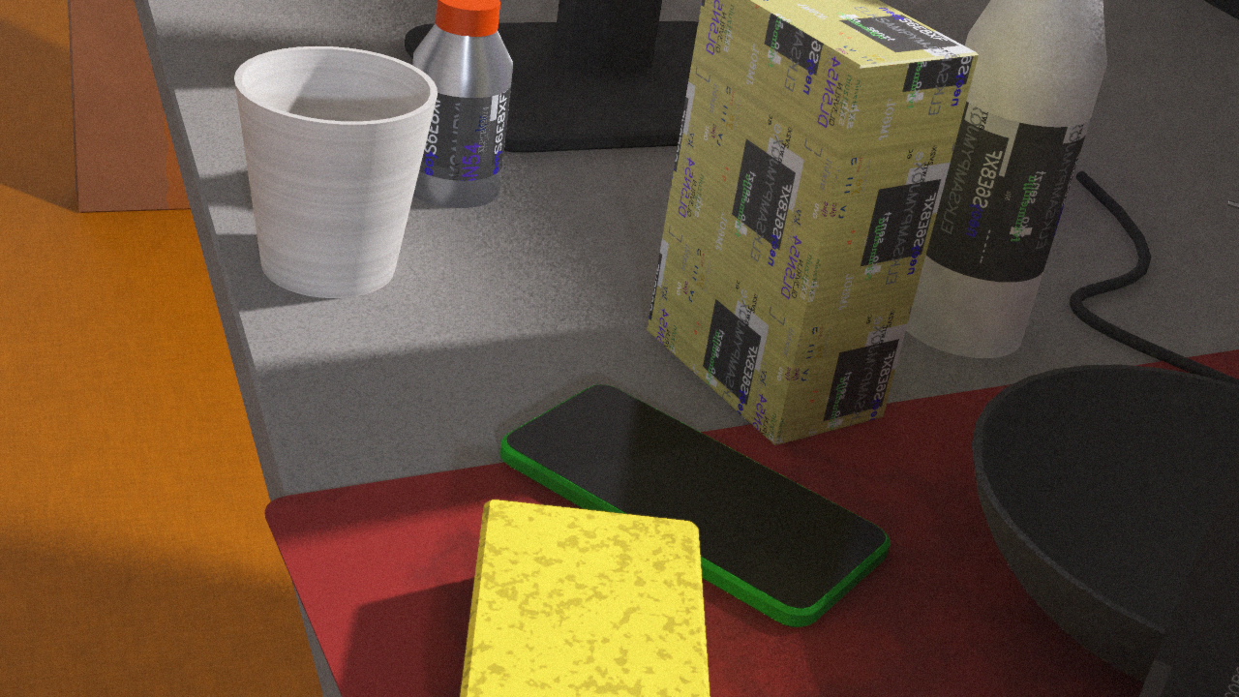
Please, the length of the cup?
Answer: 112 millimetres
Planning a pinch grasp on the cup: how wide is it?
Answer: 72 millimetres
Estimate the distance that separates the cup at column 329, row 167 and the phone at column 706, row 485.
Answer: 205 millimetres
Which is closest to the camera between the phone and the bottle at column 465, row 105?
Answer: the phone
